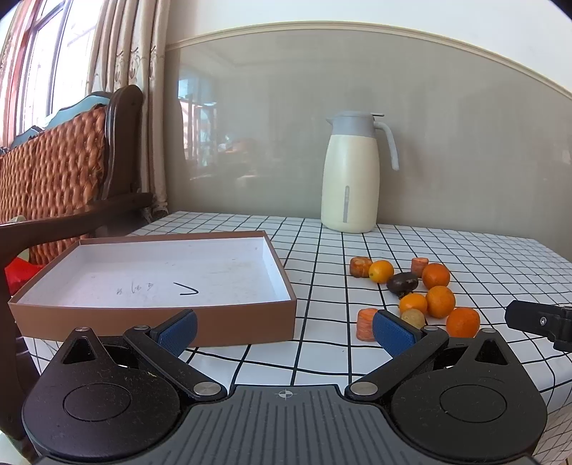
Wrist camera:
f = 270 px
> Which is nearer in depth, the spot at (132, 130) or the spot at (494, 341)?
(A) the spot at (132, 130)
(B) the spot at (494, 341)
B
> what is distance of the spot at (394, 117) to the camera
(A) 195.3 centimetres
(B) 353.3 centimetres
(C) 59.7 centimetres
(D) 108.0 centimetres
C
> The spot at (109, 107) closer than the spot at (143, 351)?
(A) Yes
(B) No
B
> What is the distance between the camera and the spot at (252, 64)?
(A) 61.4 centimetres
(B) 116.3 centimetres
A
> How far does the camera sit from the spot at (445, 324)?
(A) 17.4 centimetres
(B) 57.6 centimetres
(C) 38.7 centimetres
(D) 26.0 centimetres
D
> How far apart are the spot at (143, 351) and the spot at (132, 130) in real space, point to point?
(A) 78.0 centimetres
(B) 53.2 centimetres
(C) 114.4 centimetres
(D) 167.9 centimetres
A
